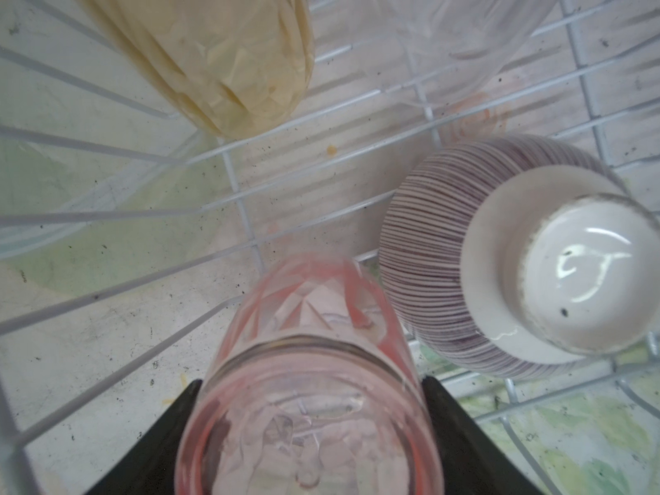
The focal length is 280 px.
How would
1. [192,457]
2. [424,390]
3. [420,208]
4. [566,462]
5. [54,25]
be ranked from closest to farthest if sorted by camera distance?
[192,457] → [424,390] → [420,208] → [54,25] → [566,462]

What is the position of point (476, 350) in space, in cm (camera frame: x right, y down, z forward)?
(5.8, 3.8, 11.6)

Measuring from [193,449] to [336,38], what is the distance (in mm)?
195

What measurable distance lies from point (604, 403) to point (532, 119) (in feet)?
0.56

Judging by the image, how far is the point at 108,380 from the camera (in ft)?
0.58

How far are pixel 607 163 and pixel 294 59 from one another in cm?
19.4

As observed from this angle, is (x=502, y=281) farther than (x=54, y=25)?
No

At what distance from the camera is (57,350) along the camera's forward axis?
0.579 ft

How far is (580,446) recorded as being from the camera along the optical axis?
0.624 ft

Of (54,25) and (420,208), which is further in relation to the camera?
(54,25)

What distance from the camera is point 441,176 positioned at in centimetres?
12.1

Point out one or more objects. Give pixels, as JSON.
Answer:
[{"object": "pink tumbler", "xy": [304, 386]}]

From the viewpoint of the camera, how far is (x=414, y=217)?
0.406 feet

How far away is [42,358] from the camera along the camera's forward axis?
0.18 meters

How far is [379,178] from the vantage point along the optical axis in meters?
0.17

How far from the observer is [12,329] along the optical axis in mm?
174

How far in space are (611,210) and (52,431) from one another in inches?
12.44

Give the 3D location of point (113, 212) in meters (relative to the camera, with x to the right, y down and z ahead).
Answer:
(-0.140, -0.021, 0.170)
